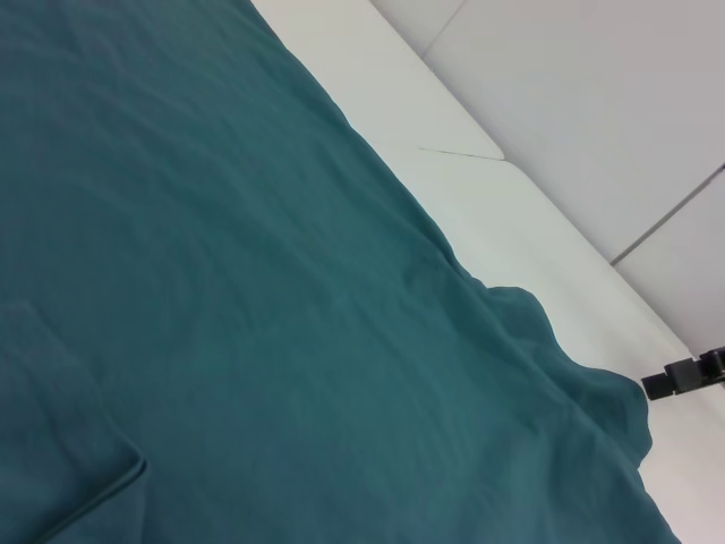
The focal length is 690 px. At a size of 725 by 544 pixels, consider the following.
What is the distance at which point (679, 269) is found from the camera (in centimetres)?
77.2

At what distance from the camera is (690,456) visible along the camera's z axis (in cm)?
57.0

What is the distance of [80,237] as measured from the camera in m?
0.32

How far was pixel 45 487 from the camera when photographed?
228 mm

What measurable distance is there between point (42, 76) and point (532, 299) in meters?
0.38

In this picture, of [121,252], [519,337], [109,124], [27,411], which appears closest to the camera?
[27,411]

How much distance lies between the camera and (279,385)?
0.33 metres

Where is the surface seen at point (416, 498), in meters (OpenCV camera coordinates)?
(0.030, 0.107, 0.334)

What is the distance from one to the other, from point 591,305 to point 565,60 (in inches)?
12.45

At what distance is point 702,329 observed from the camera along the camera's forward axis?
0.77m

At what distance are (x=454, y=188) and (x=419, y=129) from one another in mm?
94

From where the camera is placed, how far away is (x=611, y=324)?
67.3 cm

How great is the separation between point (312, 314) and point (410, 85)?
0.50 metres

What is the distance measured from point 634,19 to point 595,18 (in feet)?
0.15

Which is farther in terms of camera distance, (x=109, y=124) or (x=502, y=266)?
(x=502, y=266)

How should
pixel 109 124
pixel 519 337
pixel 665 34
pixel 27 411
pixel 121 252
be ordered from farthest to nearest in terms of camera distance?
pixel 665 34 > pixel 519 337 > pixel 109 124 > pixel 121 252 > pixel 27 411

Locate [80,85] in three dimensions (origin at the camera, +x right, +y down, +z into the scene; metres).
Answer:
(-0.157, -0.110, 0.400)

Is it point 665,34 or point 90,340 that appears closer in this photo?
point 90,340

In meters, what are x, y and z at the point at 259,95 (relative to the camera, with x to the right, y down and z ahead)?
(-0.073, -0.140, 0.536)

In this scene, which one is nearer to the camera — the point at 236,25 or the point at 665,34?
the point at 236,25

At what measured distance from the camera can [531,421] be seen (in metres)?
0.44

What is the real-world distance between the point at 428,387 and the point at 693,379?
11.17 inches

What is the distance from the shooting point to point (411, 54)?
3.002 feet
